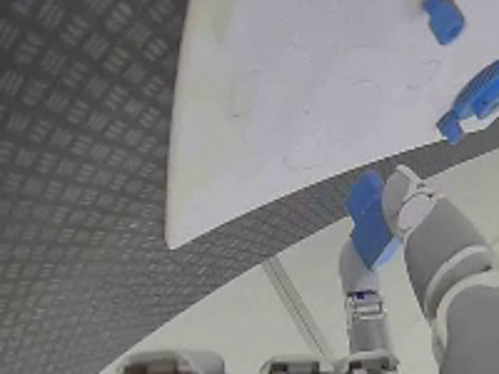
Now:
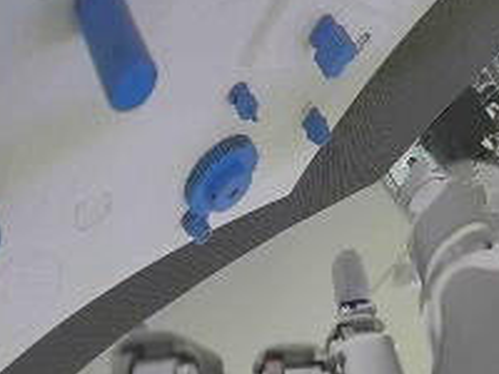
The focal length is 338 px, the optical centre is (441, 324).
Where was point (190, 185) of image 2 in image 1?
[467, 90]
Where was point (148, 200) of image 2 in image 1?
[439, 90]
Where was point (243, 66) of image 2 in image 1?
out of view
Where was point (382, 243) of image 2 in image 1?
out of view
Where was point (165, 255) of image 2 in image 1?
[402, 153]
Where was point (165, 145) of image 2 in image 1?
[479, 46]
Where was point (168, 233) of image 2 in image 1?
[421, 130]
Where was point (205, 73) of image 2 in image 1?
out of view
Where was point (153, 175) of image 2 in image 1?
[456, 68]
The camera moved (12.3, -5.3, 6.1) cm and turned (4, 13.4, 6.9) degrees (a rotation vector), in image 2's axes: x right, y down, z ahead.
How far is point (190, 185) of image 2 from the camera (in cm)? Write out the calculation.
In image 1: (467, 90)
Lens distortion: too large to triangulate
Depth by eye ≈ 19.4 cm
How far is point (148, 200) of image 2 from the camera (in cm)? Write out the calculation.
In image 1: (439, 90)
Lens distortion: too large to triangulate
Depth by eye ≈ 16.8 cm
